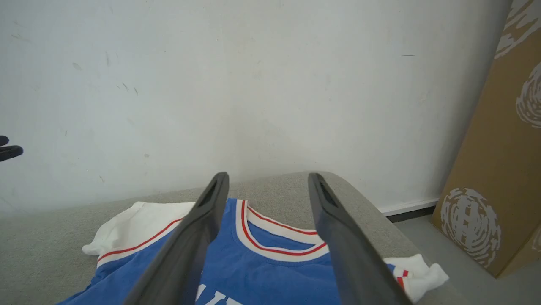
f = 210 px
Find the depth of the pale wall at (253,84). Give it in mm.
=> 475
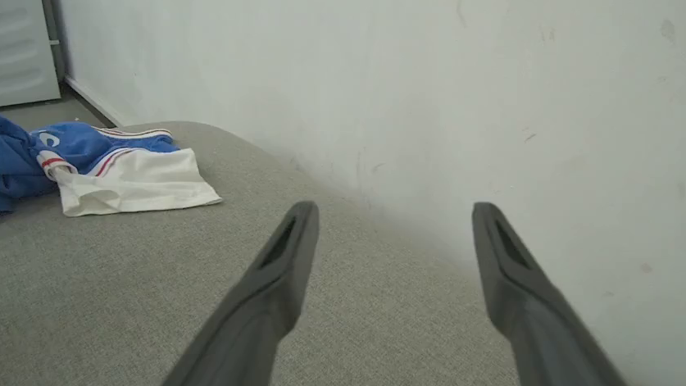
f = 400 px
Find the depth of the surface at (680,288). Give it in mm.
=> 345
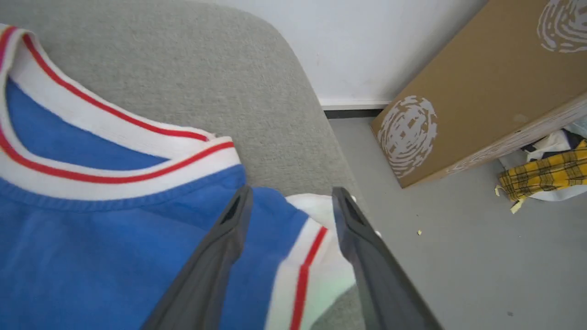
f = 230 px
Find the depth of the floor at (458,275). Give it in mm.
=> 603
